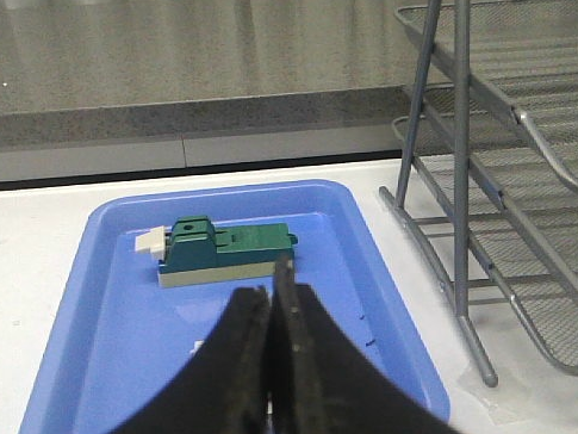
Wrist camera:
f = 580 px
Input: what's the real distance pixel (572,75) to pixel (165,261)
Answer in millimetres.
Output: 381 mm
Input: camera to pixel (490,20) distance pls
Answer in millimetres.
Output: 604 mm
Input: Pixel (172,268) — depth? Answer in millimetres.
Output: 508 mm
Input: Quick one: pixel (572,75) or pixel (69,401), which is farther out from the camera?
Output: Pixel (572,75)
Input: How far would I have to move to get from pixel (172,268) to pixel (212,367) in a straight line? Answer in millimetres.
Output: 430 mm
